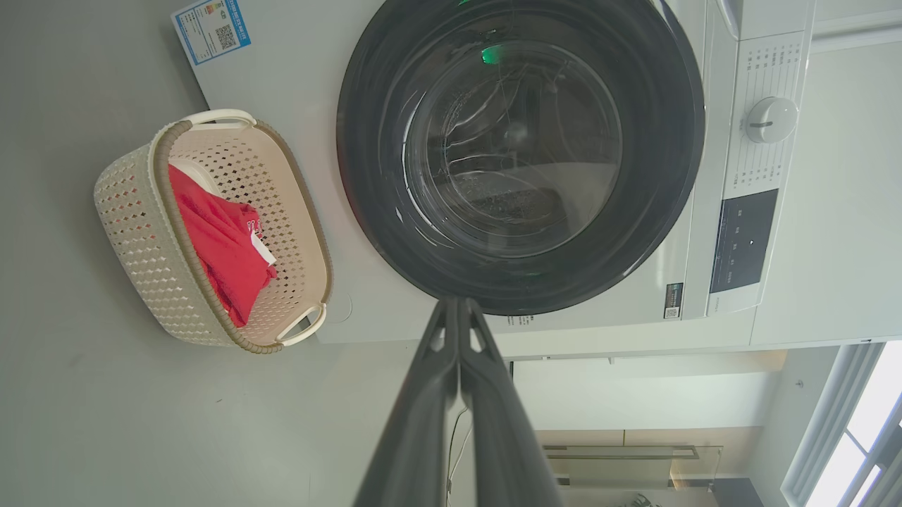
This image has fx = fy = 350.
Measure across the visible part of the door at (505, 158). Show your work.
Actual size ≈ 47.3 cm
Edge pixels: (337, 158), (700, 158)
Size in pixels = 700 - 337 = 363 px
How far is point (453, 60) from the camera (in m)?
0.434
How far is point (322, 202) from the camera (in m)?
0.542
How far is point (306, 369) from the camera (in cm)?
77.3
